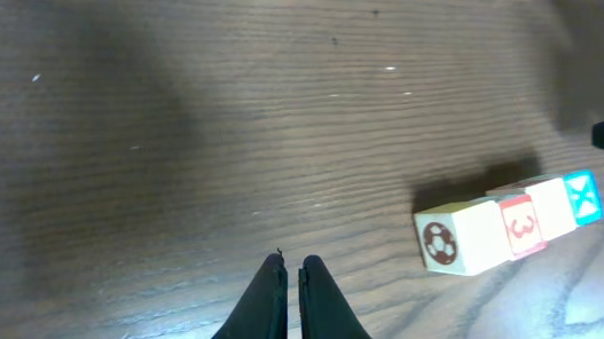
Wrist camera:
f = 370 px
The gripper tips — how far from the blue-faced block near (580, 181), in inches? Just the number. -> 8.4
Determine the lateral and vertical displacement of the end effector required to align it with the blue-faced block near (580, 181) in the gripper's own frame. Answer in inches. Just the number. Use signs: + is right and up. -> 6.8, -1.8
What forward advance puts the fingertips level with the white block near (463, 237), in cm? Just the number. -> 6.9
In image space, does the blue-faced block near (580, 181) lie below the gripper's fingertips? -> no
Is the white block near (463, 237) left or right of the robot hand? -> right
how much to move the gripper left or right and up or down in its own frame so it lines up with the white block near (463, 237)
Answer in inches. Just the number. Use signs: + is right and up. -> 3.2, -1.8
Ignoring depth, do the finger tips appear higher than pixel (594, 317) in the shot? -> yes
